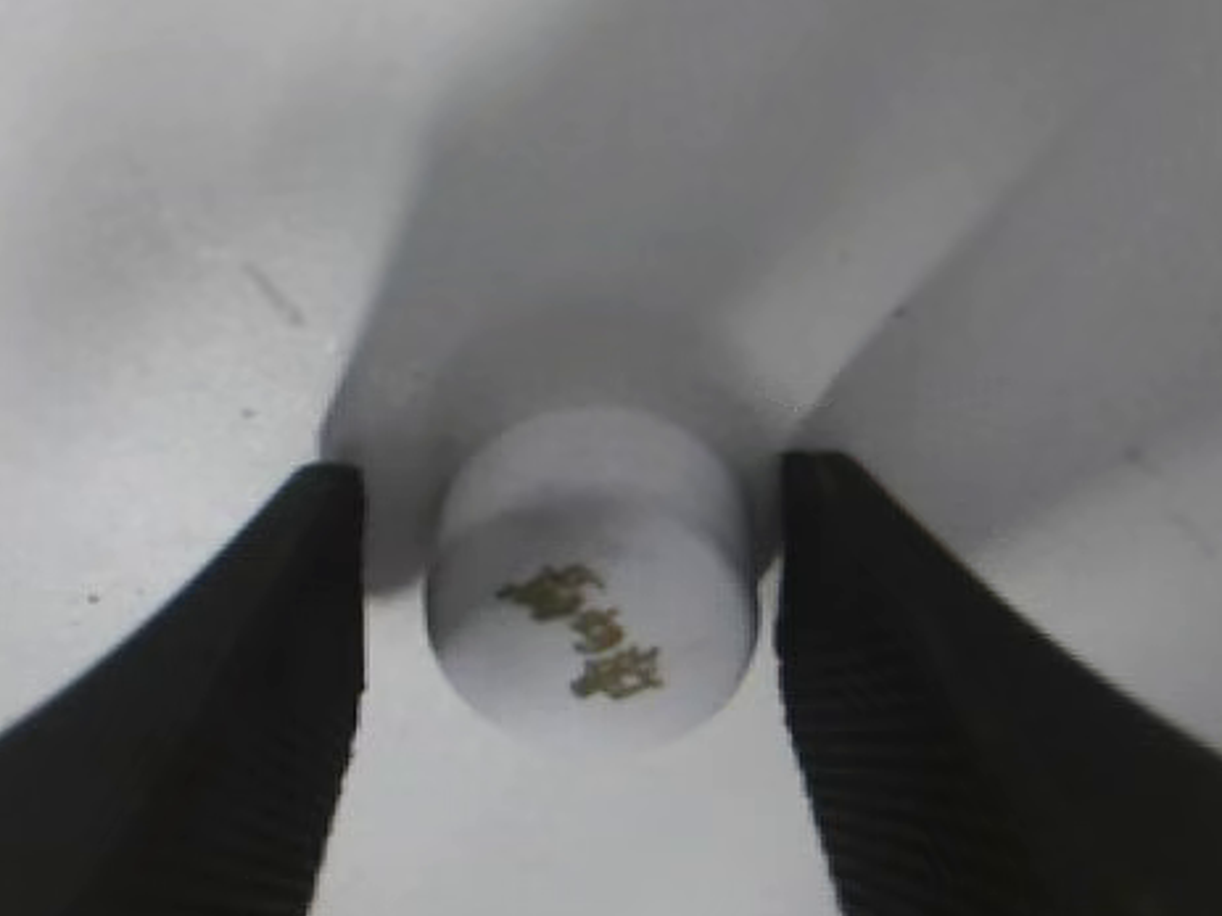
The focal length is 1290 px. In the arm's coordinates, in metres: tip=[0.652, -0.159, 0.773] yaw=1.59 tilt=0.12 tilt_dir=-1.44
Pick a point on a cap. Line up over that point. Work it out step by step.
Cap: at (592, 595)
Going straight down, the gripper lands at: (579, 554)
Gap right in the picture ≈ 0.002 m
Gap up in the picture ≈ 0.009 m (as if seen from straight overhead; perspective puts the point's pixel below the landing spot)
Picture right, in the arm's axes = (cos(yaw), sin(yaw)) = (cos(1.59), sin(1.59)) = (-0.019, 1.000)
Picture up, in the arm's axes = (-sin(yaw), cos(yaw)) = (-1.000, -0.019)
Move = gap right * picture right + gap up * picture up = 0.002 * (-0.019, 1.000) + 0.009 * (-1.000, -0.019) = (-0.009, 0.002) m
New position = tip + move = (0.652, -0.159) + (-0.009, 0.002) = (0.643, -0.157) m
Length of the move = sqrt((-0.009)^2 + 0.002^2) = 0.009 m
Lined up before the move (within 0.02 m)? 0.009 < 0.02, so yes
